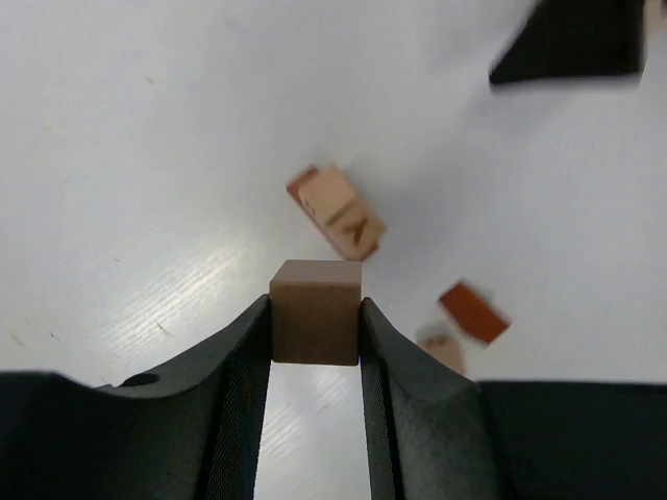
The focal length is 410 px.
**Question:** Is the spot at pixel [137, 71] less than 76 cm away from where the picture was taken?
**Answer:** yes

**Question:** does the camera sit more than 20 cm from the spot at pixel [304, 381]
**Answer:** yes

**Question:** distance from the spot at pixel [137, 71] to the spot at pixel [123, 309], in centimeters? Digits only.
**Answer:** 19.8

**Question:** Estimate the distance between the camera and the spot at pixel [261, 276]. (in centimeters) Digits only.
**Answer:** 34.8

**Question:** How far away does the spot at pixel [147, 184] sit from the point where this was shot, in centimeters? Digits only.
**Answer:** 33.7

**Question:** Depth of the spot at pixel [467, 92] from the viewer, in centimeters? Digits only.
**Answer:** 36.3

